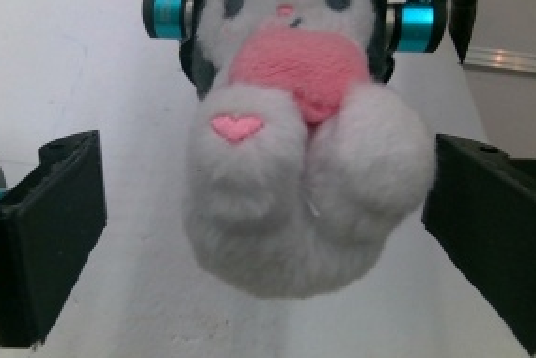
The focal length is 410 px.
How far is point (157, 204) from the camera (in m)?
0.252
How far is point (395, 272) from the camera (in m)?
0.225
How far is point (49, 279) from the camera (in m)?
0.074
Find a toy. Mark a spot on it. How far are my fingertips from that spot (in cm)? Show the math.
Where the fingertips would meet: at (258, 161), depth ≈ 11.4 cm
Toy: at (311, 146), depth ≈ 7.3 cm
Forward = object depth − fingertip depth = 7.3 − 11.4 = -4.1 cm
Right of the fingertips ≈ 0.6 cm
Down from the fingertips ≈ -0.5 cm
Straight-line distance = √(forward² + right² + down²) = √((-4.1)² + 0.6² + (-0.5)²) = 4.2 cm
